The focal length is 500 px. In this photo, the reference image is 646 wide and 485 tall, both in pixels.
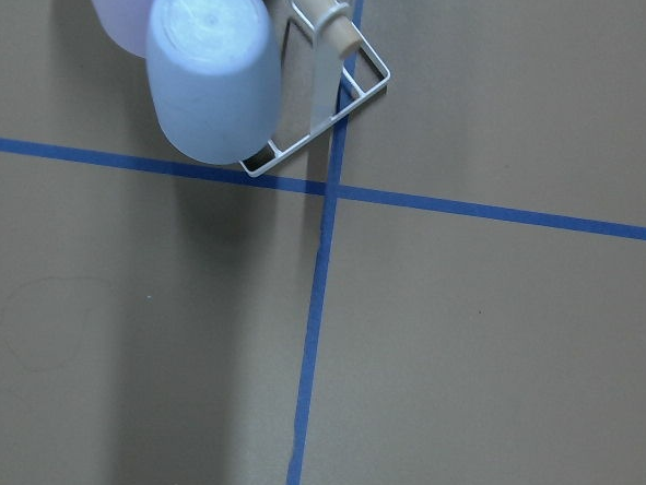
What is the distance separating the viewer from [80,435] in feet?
1.29

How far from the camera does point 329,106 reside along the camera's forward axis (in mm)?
361

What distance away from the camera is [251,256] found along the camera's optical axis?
40.5 cm

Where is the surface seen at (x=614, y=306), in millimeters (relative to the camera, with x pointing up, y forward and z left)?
(-52, 410, -238)

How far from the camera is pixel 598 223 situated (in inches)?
16.30

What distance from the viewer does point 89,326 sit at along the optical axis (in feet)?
1.31

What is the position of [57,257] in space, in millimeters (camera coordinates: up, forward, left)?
(-12, 401, 210)

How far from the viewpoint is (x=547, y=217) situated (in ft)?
1.36

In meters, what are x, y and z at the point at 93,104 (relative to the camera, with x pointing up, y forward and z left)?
(0.113, 0.411, 0.187)

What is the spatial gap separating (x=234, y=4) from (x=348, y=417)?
0.995 ft

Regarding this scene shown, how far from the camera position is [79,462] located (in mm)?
392

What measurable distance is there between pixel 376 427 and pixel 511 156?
246mm

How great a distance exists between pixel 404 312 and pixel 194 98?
0.23m

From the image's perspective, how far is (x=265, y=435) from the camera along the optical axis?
1.300 ft

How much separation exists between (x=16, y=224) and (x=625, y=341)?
499 millimetres

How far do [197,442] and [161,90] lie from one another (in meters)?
0.27

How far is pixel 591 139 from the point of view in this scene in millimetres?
419

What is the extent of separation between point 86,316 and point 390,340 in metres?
0.24
